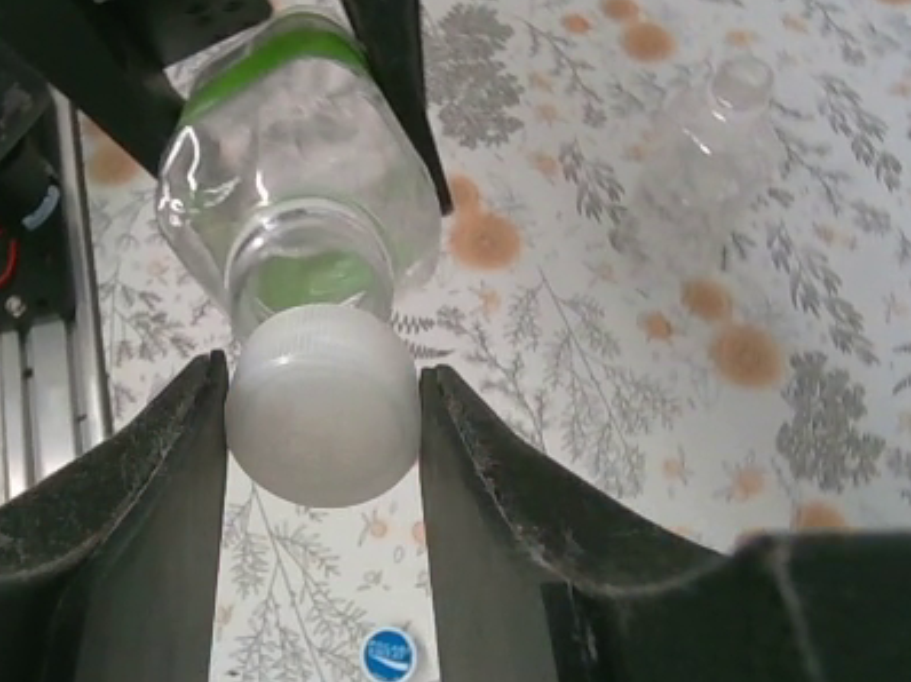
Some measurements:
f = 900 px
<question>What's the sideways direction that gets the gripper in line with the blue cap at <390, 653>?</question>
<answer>right</answer>
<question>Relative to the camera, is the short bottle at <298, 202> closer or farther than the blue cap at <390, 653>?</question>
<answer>closer</answer>
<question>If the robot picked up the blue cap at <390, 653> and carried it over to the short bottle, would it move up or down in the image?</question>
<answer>up</answer>
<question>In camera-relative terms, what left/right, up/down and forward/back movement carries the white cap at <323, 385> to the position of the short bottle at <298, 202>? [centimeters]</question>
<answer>left: 0.5, then up: 3.1, then forward: 3.6</answer>
